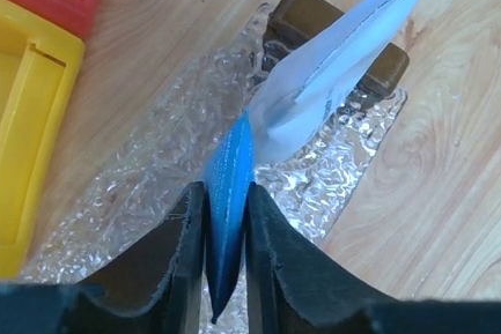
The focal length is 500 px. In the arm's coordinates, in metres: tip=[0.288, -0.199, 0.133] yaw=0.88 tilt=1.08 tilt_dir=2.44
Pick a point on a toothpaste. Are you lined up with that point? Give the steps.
Toothpaste: at (233, 158)
Where the gripper would land if lowered vertically: (225, 194)
Gap right in the image ≈ 0.001 m
Gap up in the image ≈ 0.007 m
Image right, in the arm's axes = (cos(yaw), sin(yaw)) = (cos(0.88), sin(0.88)) = (0.637, 0.771)
Image up, in the arm's axes = (-sin(yaw), cos(yaw)) = (-0.771, 0.637)
Move = gap right × image right + gap up × image up = 0.001 × (0.637, 0.771) + 0.007 × (-0.771, 0.637) = (-0.005, 0.005) m
New position = tip + move = (0.288, -0.199) + (-0.005, 0.005) = (0.283, -0.194) m
Length of the move = √((-0.005)² + 0.005²) = 0.007 m
Lined up (within 0.02 m)? 0.007 < 0.02, so yes
